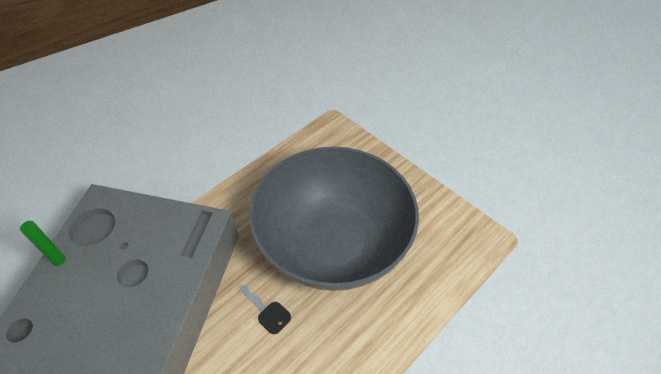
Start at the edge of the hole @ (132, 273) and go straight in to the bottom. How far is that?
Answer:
1 centimetre
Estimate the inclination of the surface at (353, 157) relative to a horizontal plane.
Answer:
78°
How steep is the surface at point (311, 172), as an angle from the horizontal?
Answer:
61°
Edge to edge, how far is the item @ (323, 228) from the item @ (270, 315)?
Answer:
3 centimetres
